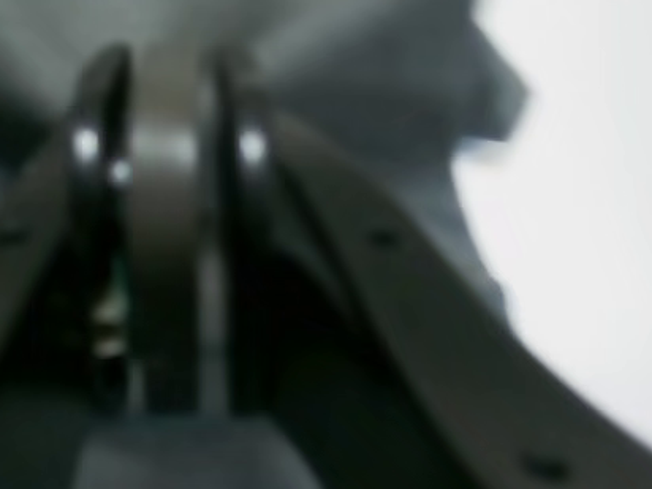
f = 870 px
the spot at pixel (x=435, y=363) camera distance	7.1 centimetres
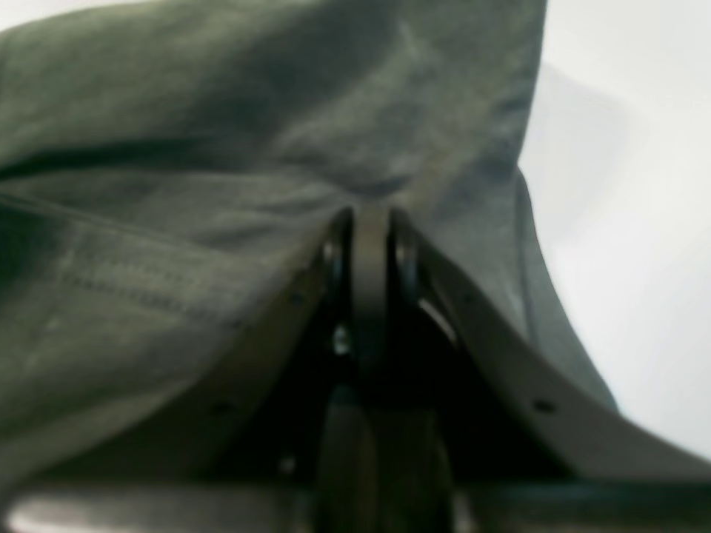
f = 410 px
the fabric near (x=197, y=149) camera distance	14.6 centimetres
